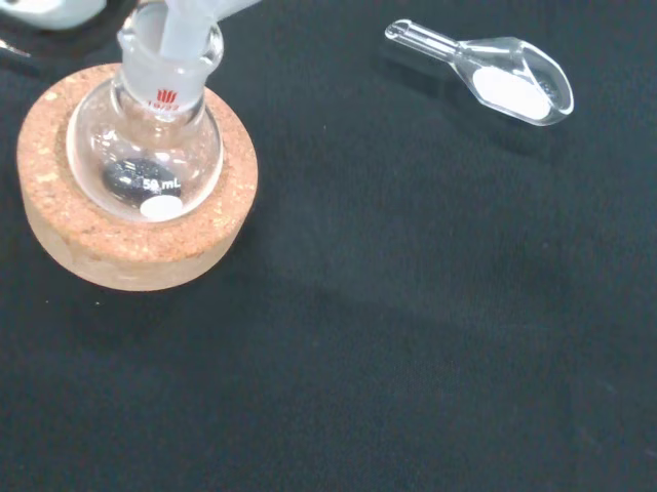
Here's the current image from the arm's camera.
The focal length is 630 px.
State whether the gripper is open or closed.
The gripper's fingers can't be seen clearly enough to tell whether it is open or closed.
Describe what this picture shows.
A small glass flask sits on a cork ring with a translucent white item in its neck, while a clear glass weighing funnel containing white material lies to the right on a black surface.
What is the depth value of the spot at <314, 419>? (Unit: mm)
230 mm
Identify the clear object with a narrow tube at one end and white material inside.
It is a glass weighing funnel holding a white substance.
